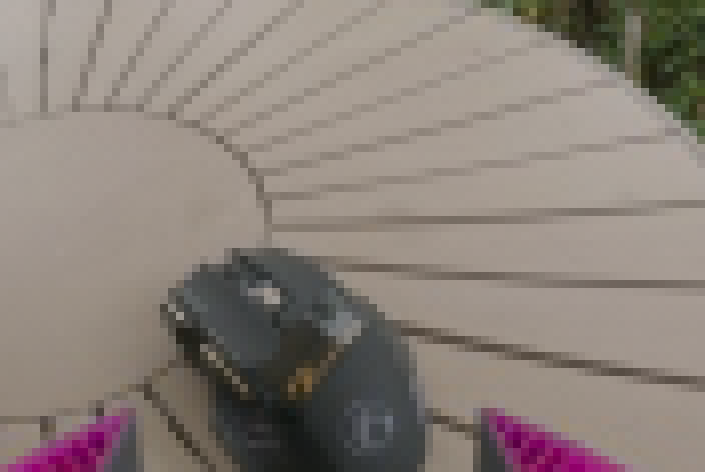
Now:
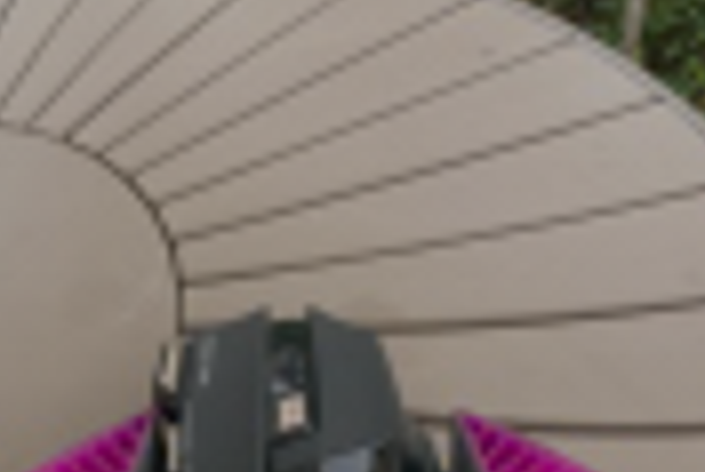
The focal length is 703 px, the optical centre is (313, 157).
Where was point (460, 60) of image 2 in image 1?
[461, 57]
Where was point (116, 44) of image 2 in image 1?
[198, 51]
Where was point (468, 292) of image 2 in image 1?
[467, 202]
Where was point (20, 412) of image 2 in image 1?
[162, 280]
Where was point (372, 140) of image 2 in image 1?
[396, 111]
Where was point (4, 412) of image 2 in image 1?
[150, 281]
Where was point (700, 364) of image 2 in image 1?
[636, 247]
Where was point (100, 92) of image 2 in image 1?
[191, 84]
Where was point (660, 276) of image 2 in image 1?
[607, 194]
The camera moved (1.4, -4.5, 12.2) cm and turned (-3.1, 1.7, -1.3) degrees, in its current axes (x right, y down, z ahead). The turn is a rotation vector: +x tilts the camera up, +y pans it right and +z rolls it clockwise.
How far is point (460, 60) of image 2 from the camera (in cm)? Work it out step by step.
Match in image 1: (461, 57)
Lens distortion: small
Corrected for the turn = (461, 57) rotated by (3.1, -1.7, 1.3) degrees = (443, 22)
Parallax in y = 22 - 60 = -38 px
Pixels from centre = 22 - 157 = -135 px
Depth = (focal length · move down - pixels from centre · move ahead) / parallax = (703 · (-4.5) - (-135) · 12.2) / (-38) = (-3163.5 - (-1647)) / (-38) = -1516.5 / (-38) = 39.9 cm
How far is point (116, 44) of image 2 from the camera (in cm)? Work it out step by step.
Match in image 1: (198, 51)
Lens distortion: too large to triangulate
Estimated depth ≈ 39.2 cm
